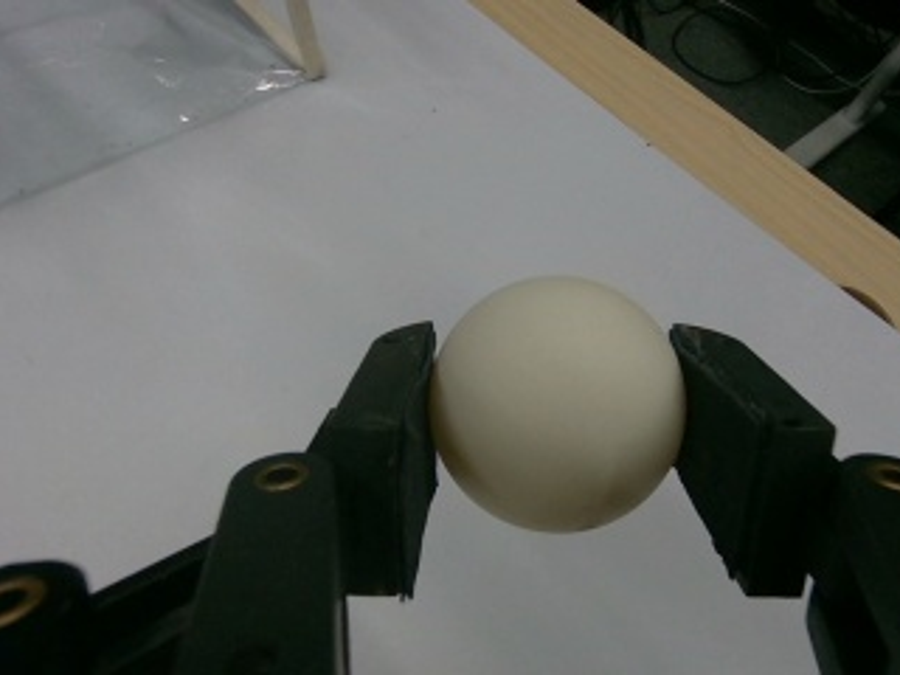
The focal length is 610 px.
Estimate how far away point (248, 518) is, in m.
0.061
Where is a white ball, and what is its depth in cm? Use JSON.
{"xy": [555, 389], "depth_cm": 8.0}
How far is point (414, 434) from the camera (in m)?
0.078
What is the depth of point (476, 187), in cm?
30.0
